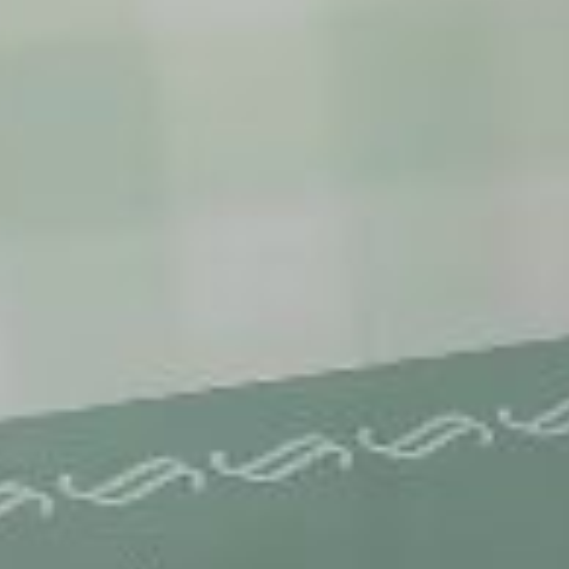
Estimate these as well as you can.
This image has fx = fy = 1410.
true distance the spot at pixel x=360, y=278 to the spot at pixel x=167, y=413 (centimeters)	5
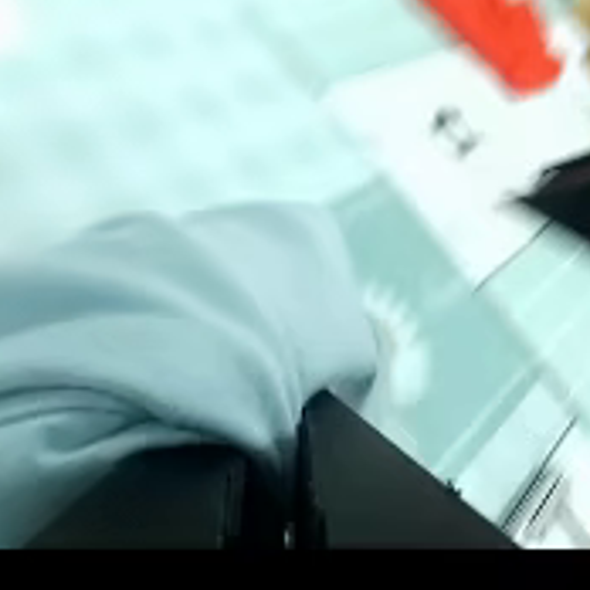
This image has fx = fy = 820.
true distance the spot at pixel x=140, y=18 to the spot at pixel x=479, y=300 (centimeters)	41
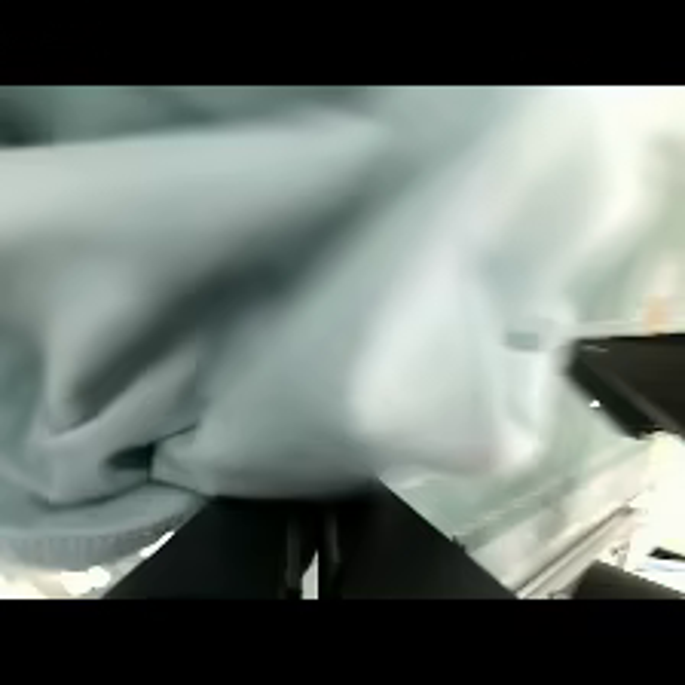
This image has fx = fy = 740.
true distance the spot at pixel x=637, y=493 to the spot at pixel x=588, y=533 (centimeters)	12
